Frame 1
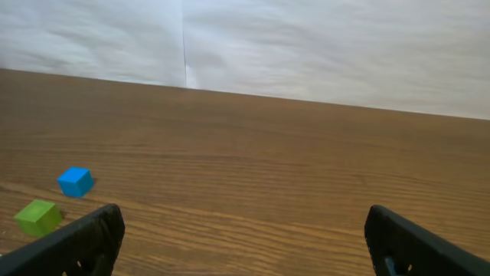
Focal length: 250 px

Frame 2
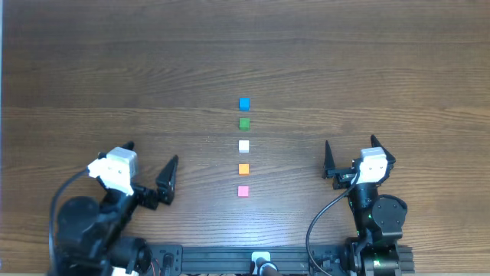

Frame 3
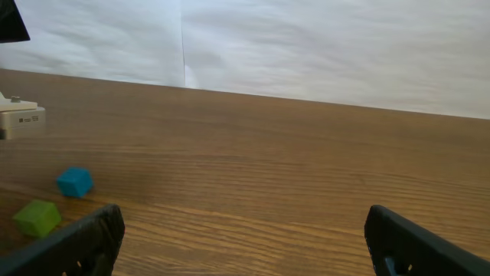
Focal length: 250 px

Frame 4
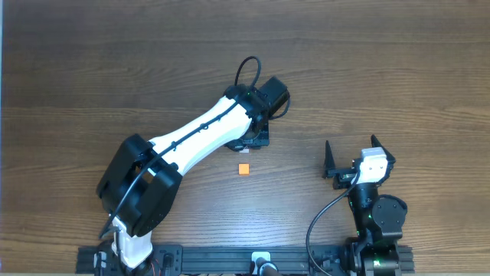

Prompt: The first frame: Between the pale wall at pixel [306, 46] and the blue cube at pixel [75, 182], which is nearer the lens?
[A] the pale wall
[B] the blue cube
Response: [B] the blue cube

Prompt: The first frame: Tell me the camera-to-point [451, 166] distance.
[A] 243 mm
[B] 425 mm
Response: [B] 425 mm

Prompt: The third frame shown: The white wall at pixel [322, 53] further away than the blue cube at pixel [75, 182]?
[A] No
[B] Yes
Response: [B] Yes

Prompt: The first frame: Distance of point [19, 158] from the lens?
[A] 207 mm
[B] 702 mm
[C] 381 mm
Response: [C] 381 mm

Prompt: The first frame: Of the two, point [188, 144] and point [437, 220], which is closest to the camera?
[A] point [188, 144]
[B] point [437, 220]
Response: [B] point [437, 220]

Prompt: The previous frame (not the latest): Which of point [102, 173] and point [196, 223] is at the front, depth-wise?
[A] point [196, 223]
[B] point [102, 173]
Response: [A] point [196, 223]

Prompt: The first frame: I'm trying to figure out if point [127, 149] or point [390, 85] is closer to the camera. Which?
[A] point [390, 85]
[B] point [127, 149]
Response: [B] point [127, 149]

